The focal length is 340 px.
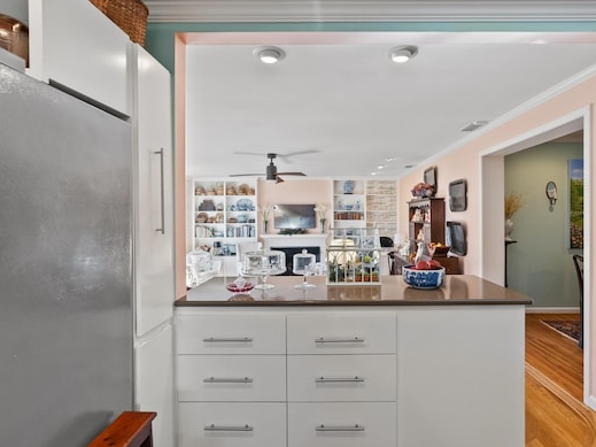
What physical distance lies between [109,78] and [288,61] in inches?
50.1

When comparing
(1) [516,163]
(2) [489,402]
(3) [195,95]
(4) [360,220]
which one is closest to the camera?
(2) [489,402]

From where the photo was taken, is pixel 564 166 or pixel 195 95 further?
pixel 564 166

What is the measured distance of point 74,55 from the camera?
1.10 m

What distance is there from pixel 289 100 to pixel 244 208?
17.9 feet

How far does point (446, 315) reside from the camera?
62.3 inches

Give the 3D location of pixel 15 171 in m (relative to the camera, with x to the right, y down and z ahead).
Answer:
(-0.65, -0.12, 0.83)

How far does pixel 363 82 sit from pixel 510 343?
1969mm

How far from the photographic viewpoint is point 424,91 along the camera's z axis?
2.61 m

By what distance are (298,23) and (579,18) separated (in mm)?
1458

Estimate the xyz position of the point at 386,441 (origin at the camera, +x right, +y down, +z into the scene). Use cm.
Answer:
(43, 104, 160)

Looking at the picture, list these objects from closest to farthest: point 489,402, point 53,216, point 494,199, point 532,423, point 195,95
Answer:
point 53,216 → point 489,402 → point 532,423 → point 195,95 → point 494,199

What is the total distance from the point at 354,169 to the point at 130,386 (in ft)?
19.4

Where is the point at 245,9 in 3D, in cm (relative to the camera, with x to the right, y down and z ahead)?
(-27, -111, 174)

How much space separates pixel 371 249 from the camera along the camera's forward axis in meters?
1.95

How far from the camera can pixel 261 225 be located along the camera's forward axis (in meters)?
8.11

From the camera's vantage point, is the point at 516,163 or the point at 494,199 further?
the point at 516,163

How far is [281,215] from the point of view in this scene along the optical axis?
316 inches

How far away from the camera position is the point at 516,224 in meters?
4.51

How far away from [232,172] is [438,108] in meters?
4.95

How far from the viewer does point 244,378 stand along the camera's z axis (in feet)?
5.38

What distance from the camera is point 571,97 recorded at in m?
2.38

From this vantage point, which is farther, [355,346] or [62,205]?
[355,346]
